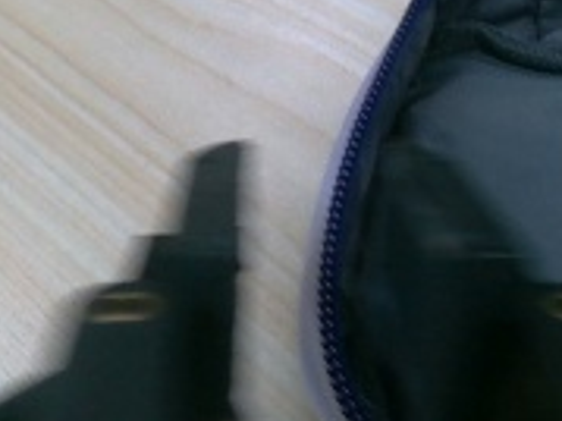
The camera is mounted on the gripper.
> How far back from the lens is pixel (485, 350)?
3.0 inches.
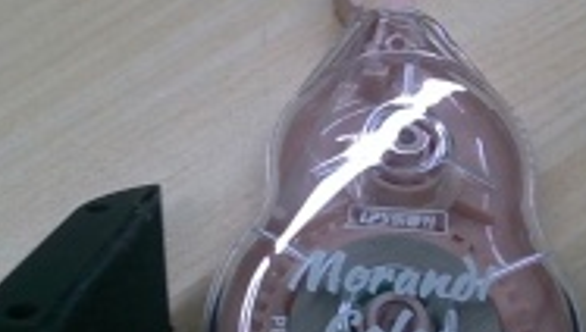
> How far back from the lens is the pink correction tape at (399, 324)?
3.3 inches.
